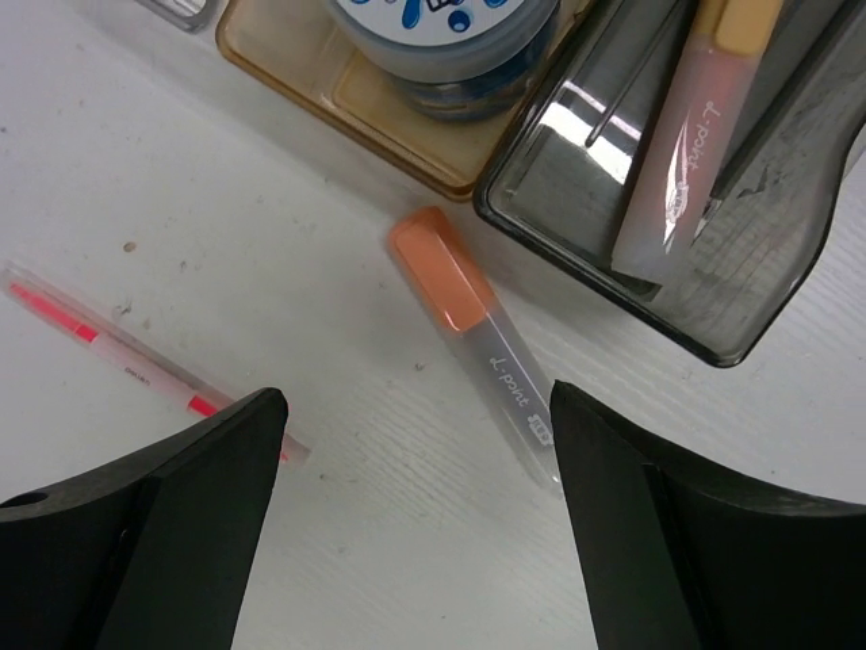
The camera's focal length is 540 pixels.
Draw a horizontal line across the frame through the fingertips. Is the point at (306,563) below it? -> yes
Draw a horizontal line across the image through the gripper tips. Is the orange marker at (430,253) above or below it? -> above
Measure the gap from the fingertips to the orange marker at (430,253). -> 5.9 centimeters
